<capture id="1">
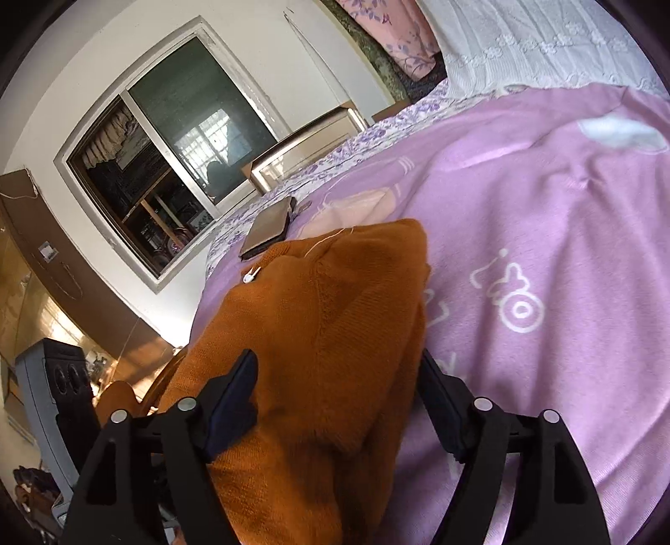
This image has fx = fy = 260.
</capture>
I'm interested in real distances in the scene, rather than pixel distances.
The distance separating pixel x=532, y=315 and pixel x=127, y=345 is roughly 167.3 centimeters.
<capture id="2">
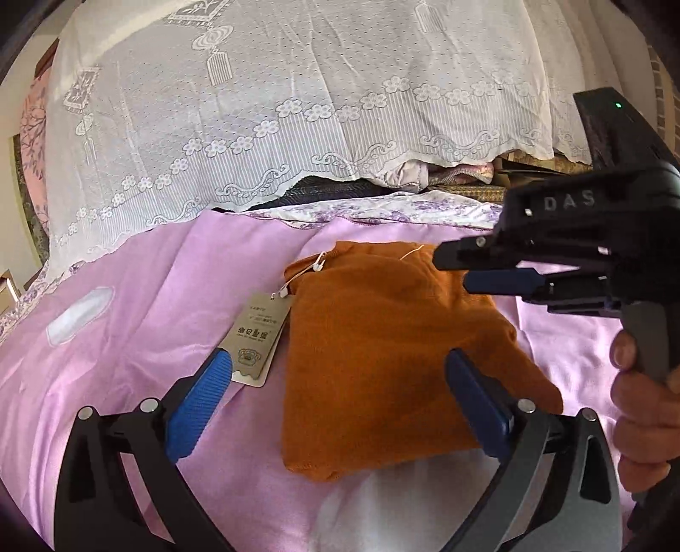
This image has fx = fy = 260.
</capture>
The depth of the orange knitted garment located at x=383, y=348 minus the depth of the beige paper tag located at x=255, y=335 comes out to -5.7 centimeters.
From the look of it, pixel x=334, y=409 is 11.9 centimeters from the camera.
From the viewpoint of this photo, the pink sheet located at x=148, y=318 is 21.6 centimeters away.
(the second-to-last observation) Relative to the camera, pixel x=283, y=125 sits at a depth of 116.4 centimeters.
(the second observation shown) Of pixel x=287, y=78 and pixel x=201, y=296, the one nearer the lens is pixel x=201, y=296.
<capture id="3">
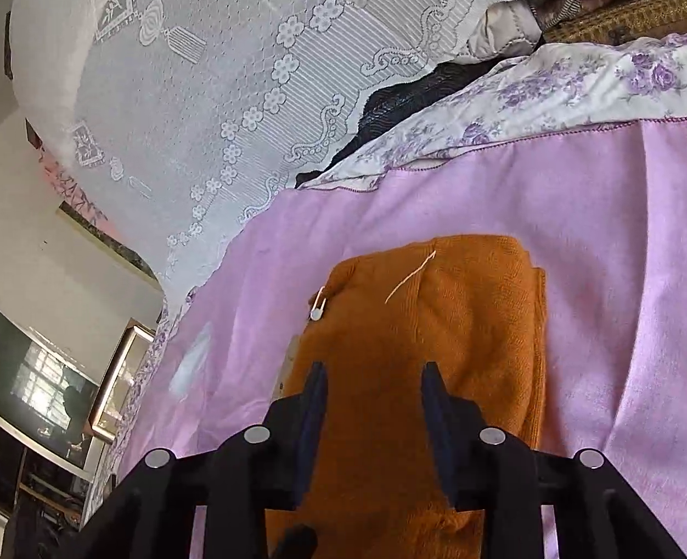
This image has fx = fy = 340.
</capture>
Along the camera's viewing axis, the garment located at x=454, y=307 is 15.0 centimeters out.
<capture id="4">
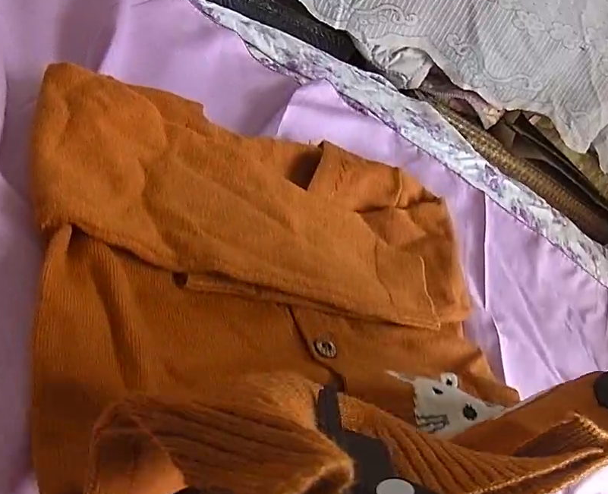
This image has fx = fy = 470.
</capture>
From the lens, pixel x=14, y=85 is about 25.9 centimeters away.
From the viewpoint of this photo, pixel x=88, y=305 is 17.8 centimeters away.
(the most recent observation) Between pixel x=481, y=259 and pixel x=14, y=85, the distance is 43.7 centimeters.
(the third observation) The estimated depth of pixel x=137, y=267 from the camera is 155.3 centimeters.
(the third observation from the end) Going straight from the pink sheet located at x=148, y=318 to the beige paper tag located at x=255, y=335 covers 12.9 centimeters.
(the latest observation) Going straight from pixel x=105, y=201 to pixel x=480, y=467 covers 19.8 centimeters.
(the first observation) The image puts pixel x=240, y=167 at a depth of 127.4 centimeters.
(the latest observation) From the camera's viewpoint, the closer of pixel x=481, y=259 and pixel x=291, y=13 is pixel x=481, y=259.
